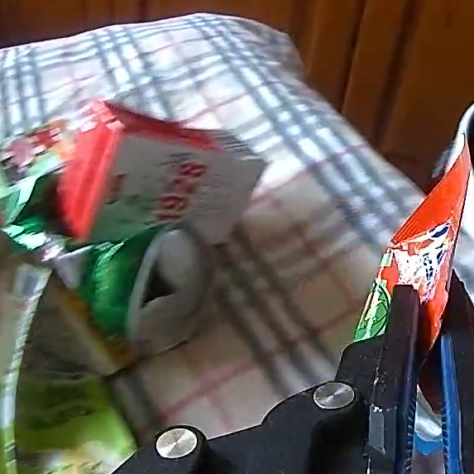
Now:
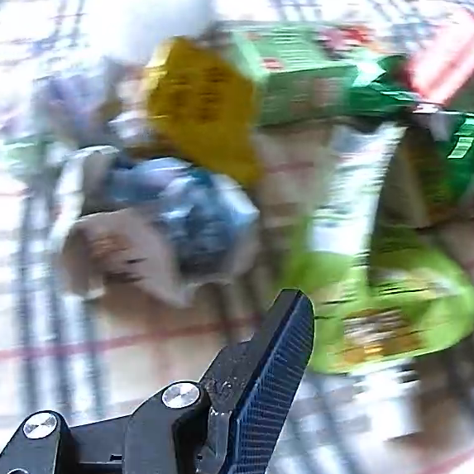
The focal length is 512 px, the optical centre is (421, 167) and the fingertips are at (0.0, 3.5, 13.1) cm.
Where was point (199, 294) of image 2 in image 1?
out of view
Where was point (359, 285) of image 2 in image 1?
out of view
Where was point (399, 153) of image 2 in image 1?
[50, 304]
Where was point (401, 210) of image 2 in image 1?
[81, 360]
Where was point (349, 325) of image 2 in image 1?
out of view
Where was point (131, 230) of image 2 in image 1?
out of view
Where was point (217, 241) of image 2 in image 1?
out of view
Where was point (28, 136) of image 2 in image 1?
out of view
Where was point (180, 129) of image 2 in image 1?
out of view
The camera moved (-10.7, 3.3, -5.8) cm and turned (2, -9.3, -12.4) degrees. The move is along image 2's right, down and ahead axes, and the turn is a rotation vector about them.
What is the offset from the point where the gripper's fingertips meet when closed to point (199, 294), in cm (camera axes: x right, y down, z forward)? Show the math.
Match in image 1: out of view, so can't triangulate
Depth by eye ≈ 17.5 cm
Right of the camera ≈ -8.3 cm
Down from the camera ≈ 4.8 cm
Offset = (right, down, depth) - fingertips = (-8.3, 4.8, 17.5) - (0.0, 3.5, 13.1) = (-8.3, 1.3, 4.4) cm
Would the fingertips close on that exact spot? no
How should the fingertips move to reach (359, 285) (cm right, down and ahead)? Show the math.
Match in image 1: out of view, so can't triangulate
Depth by eye ≈ 17.3 cm
Right of the camera = (x - centre x) * depth / focal length = (359 - 421) * 17.3 / 512 = -2.1 cm
Down from the camera = (y - centre y) * depth / focal length = (285 - 167) * 17.3 / 512 = 4.0 cm
Offset = (right, down, depth) - fingertips = (-2.1, 4.0, 17.3) - (0.0, 3.5, 13.1) = (-2.1, 0.5, 4.2) cm
Would the fingertips close on that exact spot? no
